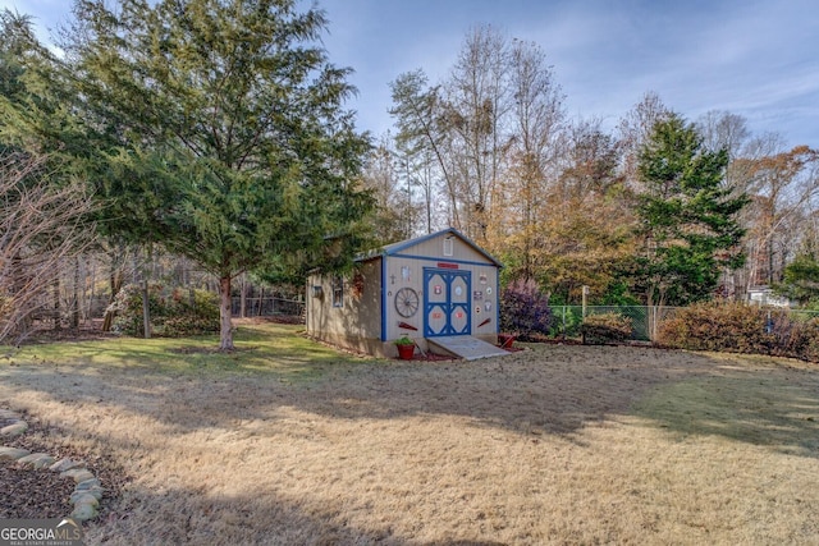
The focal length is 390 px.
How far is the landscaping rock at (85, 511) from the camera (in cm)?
251.0
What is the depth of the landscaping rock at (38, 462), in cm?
322.1
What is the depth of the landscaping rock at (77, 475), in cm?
301.4
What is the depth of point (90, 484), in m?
2.881
